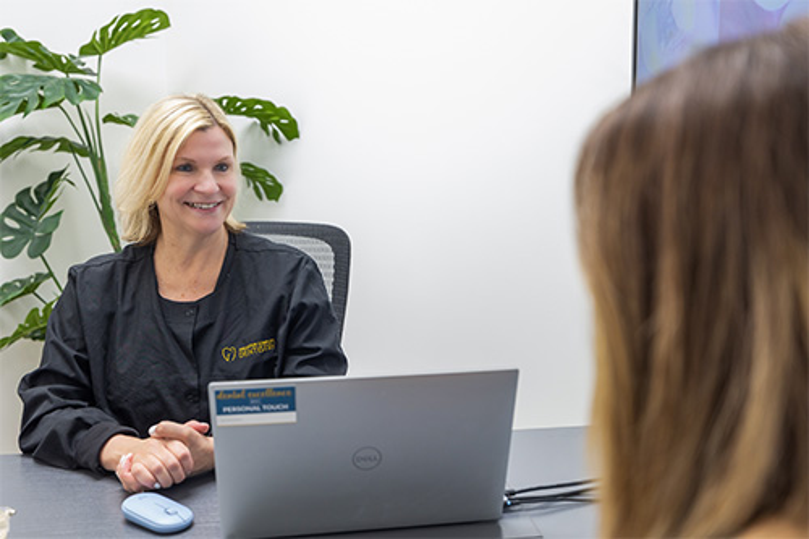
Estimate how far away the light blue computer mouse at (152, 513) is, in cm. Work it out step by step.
Edges: (125, 498), (190, 527)
Actual size: about 9.9 cm
Size in the image = sqrt((190 - 125)^2 + (527 - 498)^2) = 71 px
Focal length: about 930 px
Distance = focal length * actual size / size in the image = 930 * 9.9 / 71 = 129.7 cm
